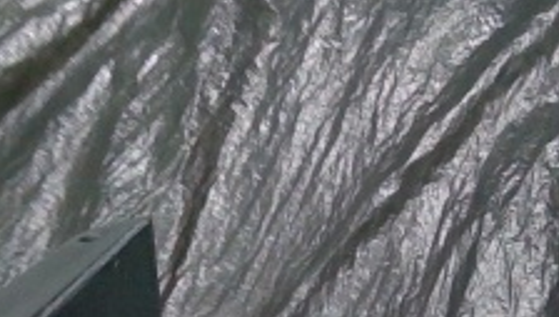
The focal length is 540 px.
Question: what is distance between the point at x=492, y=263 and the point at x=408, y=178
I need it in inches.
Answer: Best guess: 1.2 in.

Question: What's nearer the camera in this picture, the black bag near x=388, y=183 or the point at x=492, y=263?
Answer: The point at x=492, y=263, by the look of it.

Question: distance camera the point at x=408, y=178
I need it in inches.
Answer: That's 4.9 in.

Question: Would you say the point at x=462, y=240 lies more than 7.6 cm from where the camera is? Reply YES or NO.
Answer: YES

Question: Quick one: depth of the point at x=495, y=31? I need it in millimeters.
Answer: Close to 140 mm.

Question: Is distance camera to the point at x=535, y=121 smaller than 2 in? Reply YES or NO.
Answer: NO

